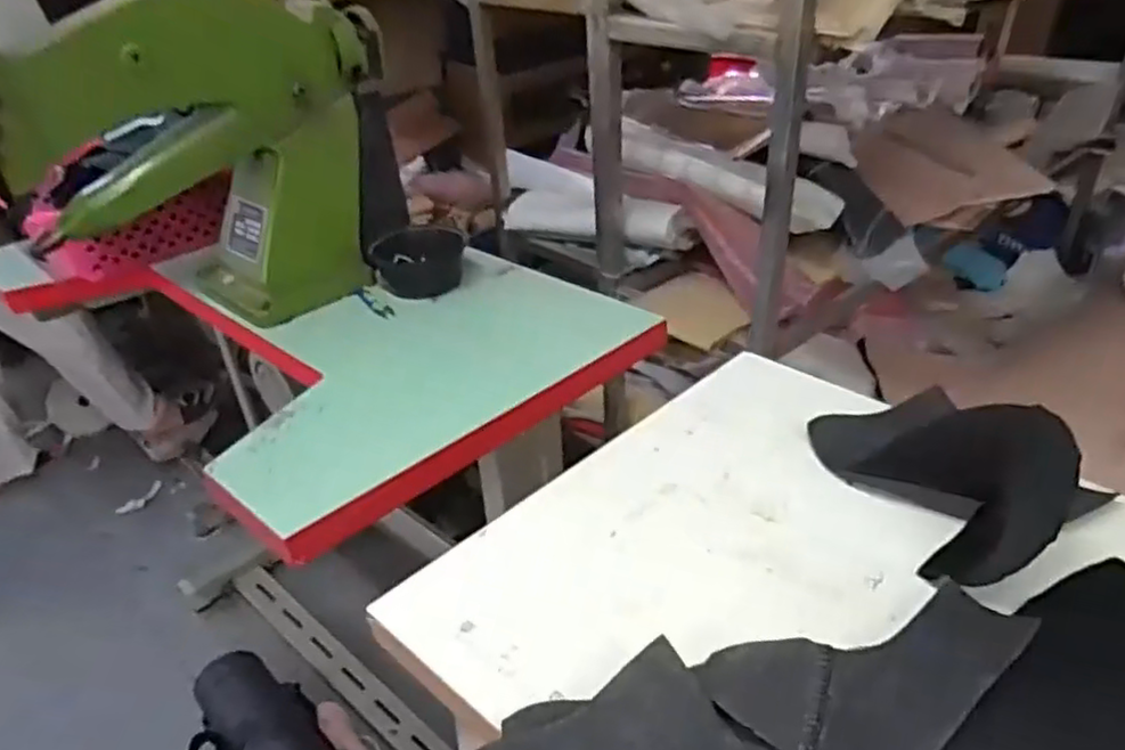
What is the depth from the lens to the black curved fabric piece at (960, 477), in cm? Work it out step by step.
Edges: (808, 423), (1111, 498)
True span across the line of sight ≈ 26.0 cm
Span in pixels = √((1111 − 808)² + (498 − 423)²) = 312 px
Focal length ≈ 780 px
Distance from the camera = focal length × true span ÷ span in pixels = 780 × 26.0 ÷ 312 = 65.0 cm
